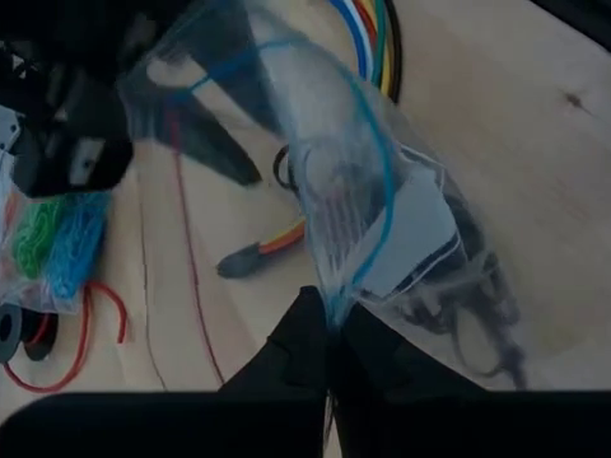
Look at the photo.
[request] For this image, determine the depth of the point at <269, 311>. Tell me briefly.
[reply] About 270 millimetres.
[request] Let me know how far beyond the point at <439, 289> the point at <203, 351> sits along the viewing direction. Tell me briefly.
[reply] By about 79 millimetres.
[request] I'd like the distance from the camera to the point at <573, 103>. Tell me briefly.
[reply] Roughly 199 millimetres from the viewpoint.
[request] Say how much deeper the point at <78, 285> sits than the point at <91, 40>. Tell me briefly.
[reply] That's about 191 millimetres.
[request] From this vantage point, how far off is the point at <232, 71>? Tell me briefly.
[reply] About 150 millimetres.
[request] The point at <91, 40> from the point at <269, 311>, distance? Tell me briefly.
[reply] roughly 179 millimetres
